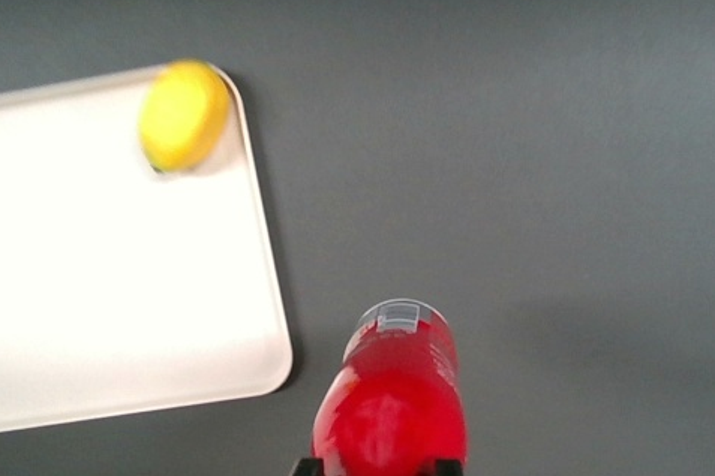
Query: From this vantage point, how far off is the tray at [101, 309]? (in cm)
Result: About 48.5 cm
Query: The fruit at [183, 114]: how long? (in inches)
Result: About 3.4 in
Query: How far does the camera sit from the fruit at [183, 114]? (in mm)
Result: About 409 mm
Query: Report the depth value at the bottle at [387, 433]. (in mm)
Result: About 166 mm
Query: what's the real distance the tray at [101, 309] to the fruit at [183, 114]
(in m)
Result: About 0.188 m
